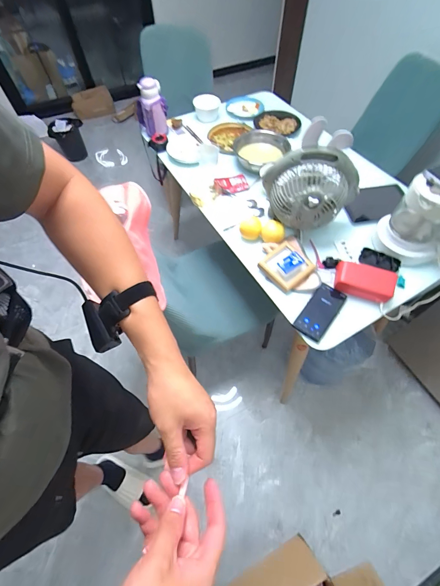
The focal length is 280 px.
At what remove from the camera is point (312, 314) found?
74.8 cm

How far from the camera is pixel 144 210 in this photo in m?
0.742

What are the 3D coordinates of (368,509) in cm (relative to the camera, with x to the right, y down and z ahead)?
(58.3, 85.0, 110.1)

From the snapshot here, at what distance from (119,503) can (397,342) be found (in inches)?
58.72

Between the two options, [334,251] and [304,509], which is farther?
[304,509]

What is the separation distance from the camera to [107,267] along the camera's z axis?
34.4cm

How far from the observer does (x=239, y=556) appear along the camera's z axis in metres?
1.035

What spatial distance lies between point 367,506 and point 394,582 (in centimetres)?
21.7

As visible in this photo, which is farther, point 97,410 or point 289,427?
point 289,427

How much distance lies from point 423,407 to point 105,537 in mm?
1485

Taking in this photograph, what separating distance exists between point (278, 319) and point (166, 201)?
1143 millimetres

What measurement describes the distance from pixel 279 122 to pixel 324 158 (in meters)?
0.625

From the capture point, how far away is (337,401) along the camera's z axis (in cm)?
134.1

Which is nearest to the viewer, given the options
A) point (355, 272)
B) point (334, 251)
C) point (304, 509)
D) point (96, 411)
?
point (96, 411)

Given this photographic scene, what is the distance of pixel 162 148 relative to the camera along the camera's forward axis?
1.118m

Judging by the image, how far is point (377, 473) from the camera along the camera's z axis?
1.166 metres

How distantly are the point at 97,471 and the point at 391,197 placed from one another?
1.486 meters

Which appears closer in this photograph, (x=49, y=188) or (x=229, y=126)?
(x=49, y=188)

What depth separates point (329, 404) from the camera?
1.344m

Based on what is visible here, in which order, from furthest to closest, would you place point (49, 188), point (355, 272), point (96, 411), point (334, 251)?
point (334, 251), point (355, 272), point (96, 411), point (49, 188)

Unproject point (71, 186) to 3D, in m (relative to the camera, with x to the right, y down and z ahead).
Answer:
(-0.177, -0.127, 0.334)

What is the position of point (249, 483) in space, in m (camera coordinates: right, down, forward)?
(0.124, 0.799, 1.178)

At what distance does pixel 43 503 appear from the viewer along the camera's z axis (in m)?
0.552
